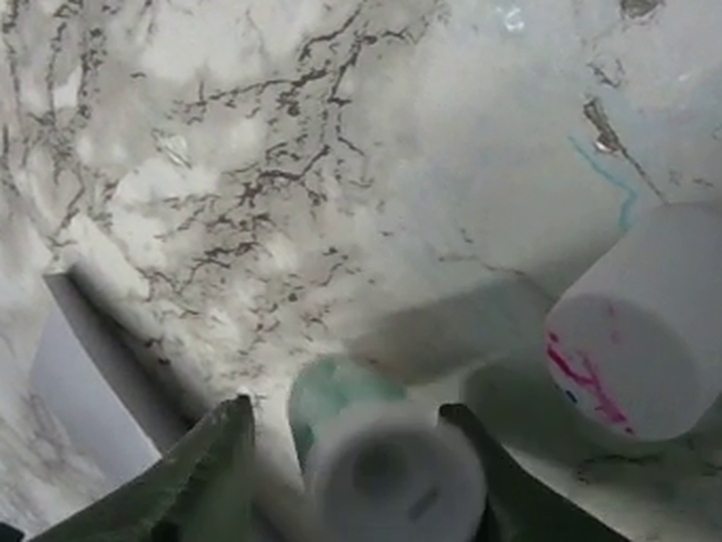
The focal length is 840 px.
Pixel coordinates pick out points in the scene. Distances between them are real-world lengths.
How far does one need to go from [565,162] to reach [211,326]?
11.9 cm

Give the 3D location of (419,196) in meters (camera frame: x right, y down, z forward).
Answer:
(0.009, -0.011, 0.129)

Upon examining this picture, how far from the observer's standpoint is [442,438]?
11.9 centimetres

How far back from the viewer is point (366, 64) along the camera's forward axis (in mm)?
123

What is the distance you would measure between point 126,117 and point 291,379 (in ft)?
0.221

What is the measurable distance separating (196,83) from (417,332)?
0.061 meters

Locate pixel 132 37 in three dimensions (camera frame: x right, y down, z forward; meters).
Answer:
(-0.044, -0.044, 0.162)

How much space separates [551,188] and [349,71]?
3.6 cm

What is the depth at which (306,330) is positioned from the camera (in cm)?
17.4

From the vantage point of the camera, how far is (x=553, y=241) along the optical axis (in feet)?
0.378

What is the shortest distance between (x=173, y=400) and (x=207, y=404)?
0.069 ft

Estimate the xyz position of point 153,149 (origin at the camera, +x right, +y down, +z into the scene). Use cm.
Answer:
(-4.4, -2.5, 17.9)

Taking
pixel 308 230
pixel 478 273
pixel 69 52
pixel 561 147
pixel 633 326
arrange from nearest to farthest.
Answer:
pixel 633 326, pixel 561 147, pixel 478 273, pixel 308 230, pixel 69 52

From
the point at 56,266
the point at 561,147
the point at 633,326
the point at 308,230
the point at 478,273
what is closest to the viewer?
the point at 633,326

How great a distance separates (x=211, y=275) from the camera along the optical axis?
0.626ft

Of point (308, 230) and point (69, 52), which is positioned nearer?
point (308, 230)

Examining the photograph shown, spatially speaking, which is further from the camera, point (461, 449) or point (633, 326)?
point (461, 449)

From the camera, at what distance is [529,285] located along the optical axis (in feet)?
0.402

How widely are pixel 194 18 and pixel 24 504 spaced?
484 mm

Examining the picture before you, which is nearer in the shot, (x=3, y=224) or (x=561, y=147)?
(x=561, y=147)

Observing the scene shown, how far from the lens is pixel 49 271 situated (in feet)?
0.865

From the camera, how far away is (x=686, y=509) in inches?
4.87

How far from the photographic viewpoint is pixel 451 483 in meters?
0.113
